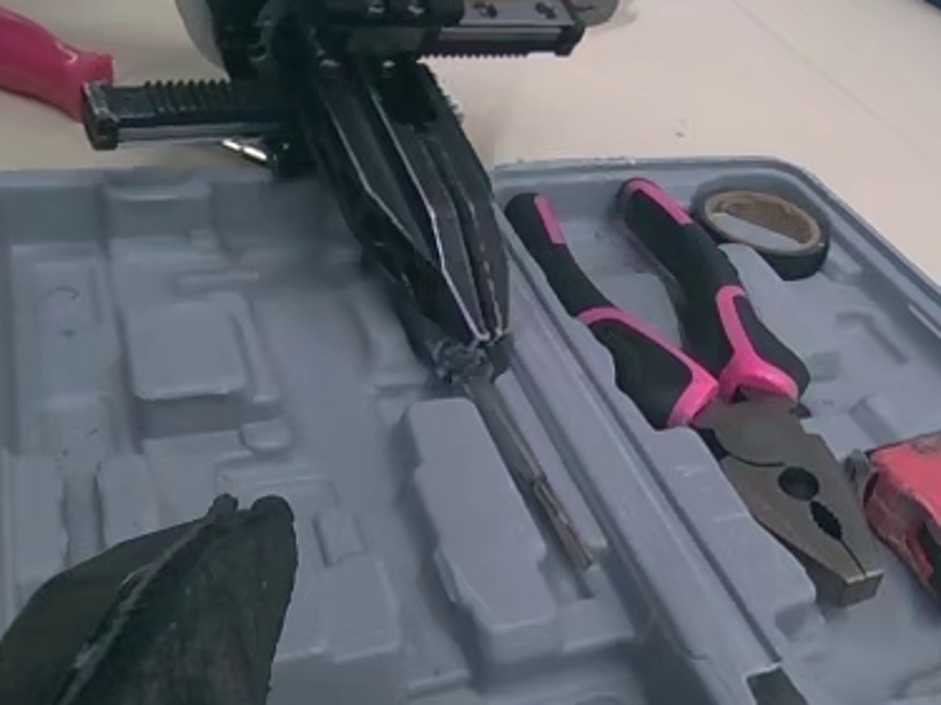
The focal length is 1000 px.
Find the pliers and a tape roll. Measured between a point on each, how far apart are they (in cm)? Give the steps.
Pliers: pixel (733, 390), depth ≈ 23.4 cm
Tape roll: pixel (766, 222), depth ≈ 30.9 cm
Difference across the image ≈ 5.9 cm
Depth difference = 30.9 - 23.4 = 7.5 cm
Distance = √(difference across the image² + depth difference²) = √(5.9² + 7.5²) = 9.5 cm
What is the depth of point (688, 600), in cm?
17.5
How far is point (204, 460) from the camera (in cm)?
18.8
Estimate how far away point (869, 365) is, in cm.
26.3
